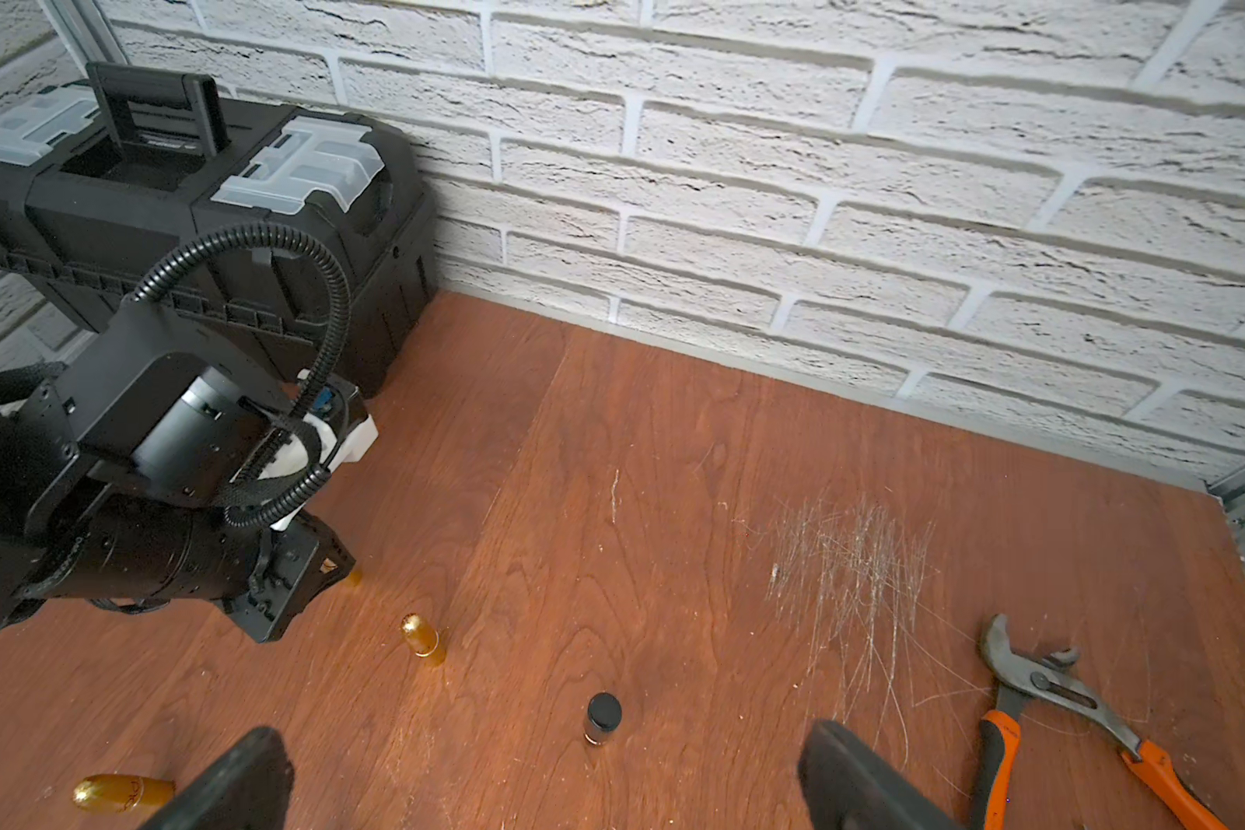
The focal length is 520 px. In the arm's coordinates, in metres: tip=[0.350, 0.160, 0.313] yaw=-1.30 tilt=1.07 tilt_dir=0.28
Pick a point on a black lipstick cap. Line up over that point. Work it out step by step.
Black lipstick cap: pixel (603, 715)
Where the gripper would land: (564, 826)
Gap right in the image ≈ 0.024 m
Gap up in the image ≈ 0.048 m
Image right, in the arm's axes = (cos(yaw), sin(yaw)) = (cos(-1.30), sin(-1.30)) = (0.267, -0.964)
Image up, in the arm's axes = (-sin(yaw), cos(yaw)) = (0.964, 0.267)
Move = gap right × image right + gap up × image up = 0.024 × (0.267, -0.964) + 0.048 × (0.964, 0.267) = (0.053, -0.010) m
Goal = tip + move = (0.350, 0.160) + (0.053, -0.010) = (0.403, 0.150) m
Distance to move = √(0.053² + (-0.010)²) = 0.054 m
Lined up to begin with (within 0.02 m)? 0.054 ≥ 0.02, so no
